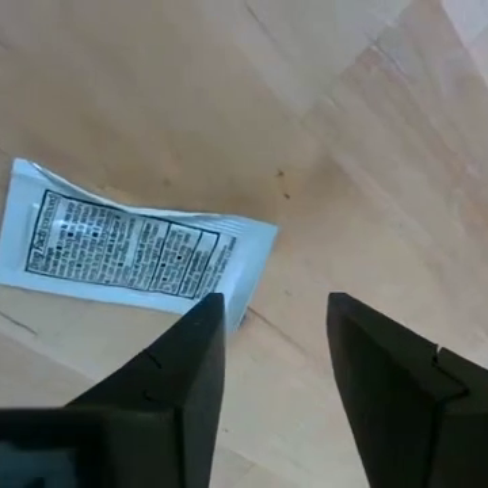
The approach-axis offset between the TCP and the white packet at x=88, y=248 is 0.2 in.
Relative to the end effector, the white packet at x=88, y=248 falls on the left.
